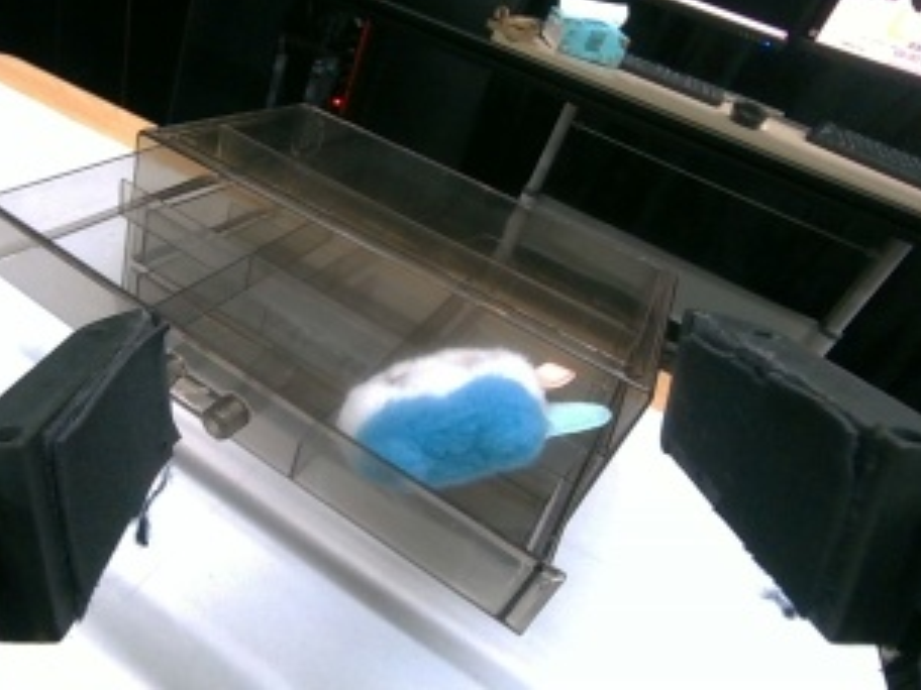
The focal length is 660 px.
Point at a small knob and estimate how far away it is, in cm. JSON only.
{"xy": [219, 413], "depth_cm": 19.0}
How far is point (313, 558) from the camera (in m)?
0.257
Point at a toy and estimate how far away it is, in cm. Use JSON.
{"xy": [462, 416], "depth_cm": 18.2}
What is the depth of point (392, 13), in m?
1.131
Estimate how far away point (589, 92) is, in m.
1.043
